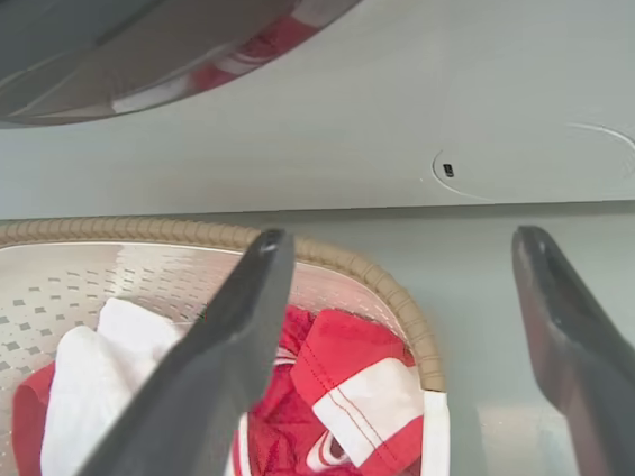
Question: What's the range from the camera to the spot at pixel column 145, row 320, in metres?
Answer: Roughly 0.329 m.

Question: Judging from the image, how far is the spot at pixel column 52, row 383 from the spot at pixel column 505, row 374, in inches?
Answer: Roughly 10.0 in.

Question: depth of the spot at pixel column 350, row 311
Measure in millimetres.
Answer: Roughly 269 mm.

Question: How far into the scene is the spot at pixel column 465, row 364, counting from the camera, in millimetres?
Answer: Roughly 334 mm.

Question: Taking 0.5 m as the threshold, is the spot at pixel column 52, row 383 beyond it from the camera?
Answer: No.

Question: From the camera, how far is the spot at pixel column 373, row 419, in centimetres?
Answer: Roughly 24.3 cm.

